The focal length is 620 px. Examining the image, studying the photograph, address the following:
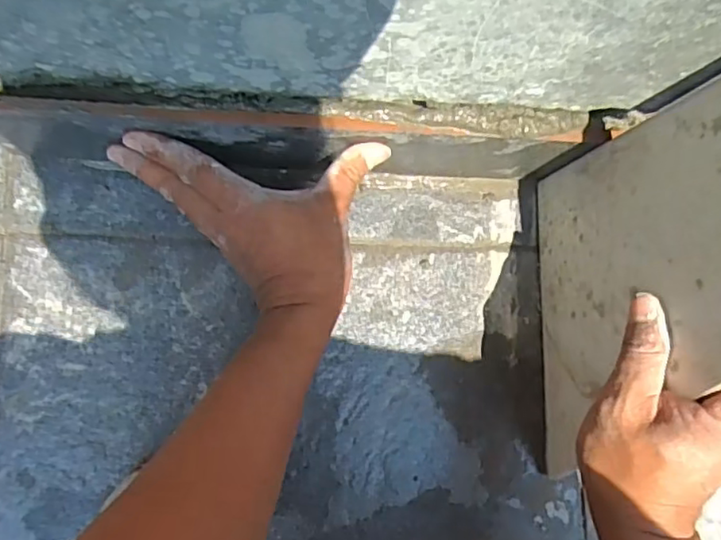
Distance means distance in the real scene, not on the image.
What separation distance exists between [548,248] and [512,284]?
36 millimetres

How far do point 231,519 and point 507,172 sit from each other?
300 mm

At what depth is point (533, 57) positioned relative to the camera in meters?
0.29

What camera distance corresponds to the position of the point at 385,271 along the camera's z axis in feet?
1.45

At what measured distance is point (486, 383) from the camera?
1.468 feet

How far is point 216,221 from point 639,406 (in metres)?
0.25

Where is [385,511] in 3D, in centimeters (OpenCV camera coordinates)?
(1.7, 16.6, 42.4)

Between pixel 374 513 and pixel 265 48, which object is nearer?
pixel 265 48

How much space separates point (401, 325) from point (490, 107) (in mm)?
162

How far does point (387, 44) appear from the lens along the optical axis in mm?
278

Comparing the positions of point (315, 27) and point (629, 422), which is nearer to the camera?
point (315, 27)

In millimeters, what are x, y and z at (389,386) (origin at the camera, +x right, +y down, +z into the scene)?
(20, 82, 434)

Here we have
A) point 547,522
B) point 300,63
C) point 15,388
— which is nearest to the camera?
point 300,63

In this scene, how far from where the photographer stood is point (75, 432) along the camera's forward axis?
39.6 centimetres

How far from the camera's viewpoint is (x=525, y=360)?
1.482 feet

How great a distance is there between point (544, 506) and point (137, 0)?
0.40 meters

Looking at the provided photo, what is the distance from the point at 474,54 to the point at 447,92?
1.57 inches

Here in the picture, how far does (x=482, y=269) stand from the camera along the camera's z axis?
1.495 feet

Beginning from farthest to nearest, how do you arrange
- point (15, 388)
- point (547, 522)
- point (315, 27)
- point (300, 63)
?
point (547, 522)
point (15, 388)
point (300, 63)
point (315, 27)

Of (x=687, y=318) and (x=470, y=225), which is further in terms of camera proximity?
(x=470, y=225)

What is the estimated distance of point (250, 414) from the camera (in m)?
0.30

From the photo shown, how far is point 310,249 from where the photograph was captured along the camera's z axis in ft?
1.15

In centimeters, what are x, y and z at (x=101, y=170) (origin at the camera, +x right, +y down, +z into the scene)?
(-17.9, -6.9, 41.7)
